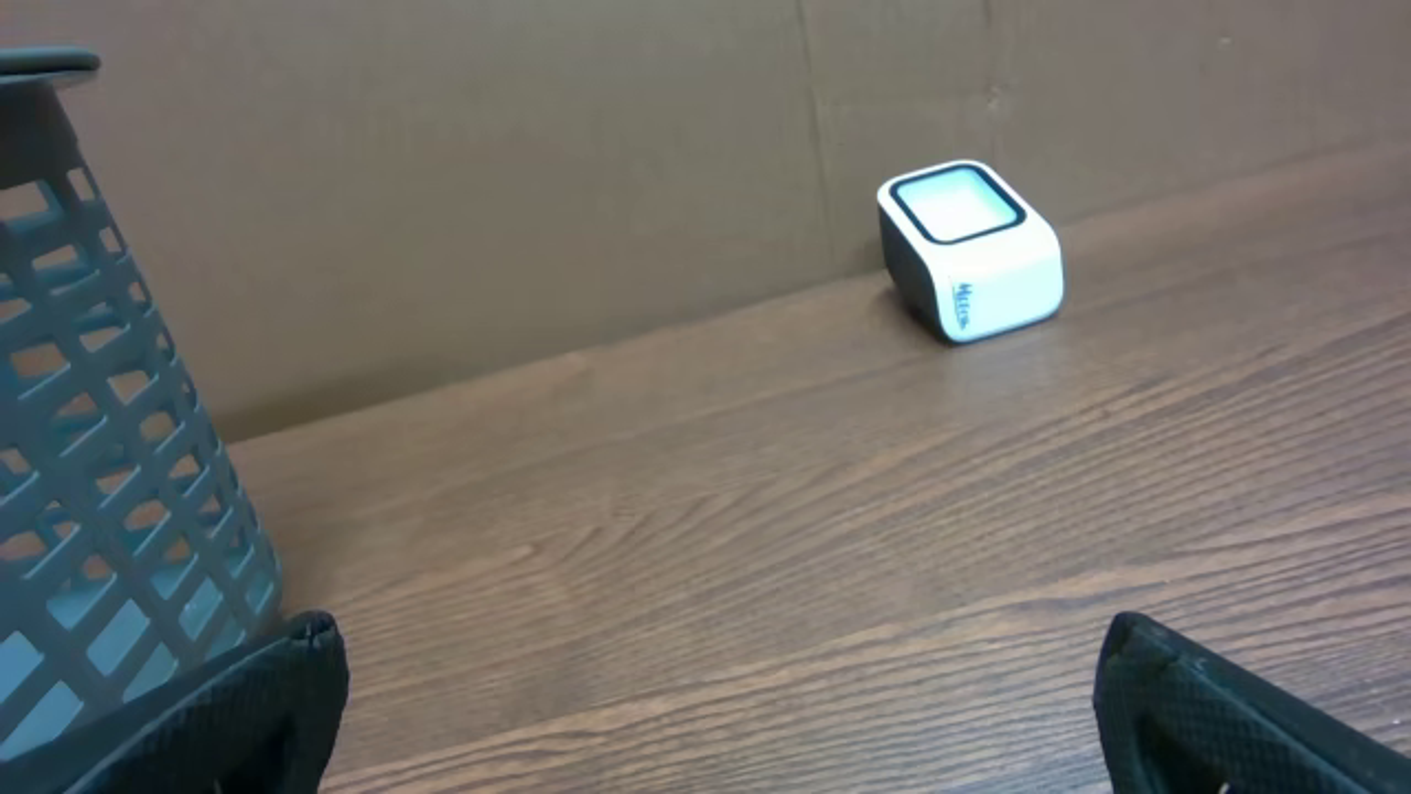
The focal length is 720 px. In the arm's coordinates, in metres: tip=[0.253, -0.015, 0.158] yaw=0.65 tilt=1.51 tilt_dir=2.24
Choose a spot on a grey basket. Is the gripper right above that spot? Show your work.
Grey basket: pixel (139, 565)
Going straight down, the gripper lands: below the picture
Gap right in the picture ≈ -0.223 m
Gap up in the picture ≈ 0.126 m
Picture right, in the arm's axes = (cos(yaw), sin(yaw)) = (cos(0.65), sin(0.65)) = (0.796, 0.605)
Picture up, in the arm's axes = (-sin(yaw), cos(yaw)) = (-0.605, 0.796)
Move = gap right * picture right + gap up * picture up = -0.223 * (0.796, 0.605) + 0.126 * (-0.605, 0.796) = (-0.254, -0.035) m
Goal = tip + move = (0.253, -0.015) + (-0.254, -0.035) = (-0.001, -0.050) m
Length of the move = sqrt((-0.254)^2 + (-0.035)^2) = 0.256 m
Lined up (within 0.02 m)? 0.256 >= 0.02, so no
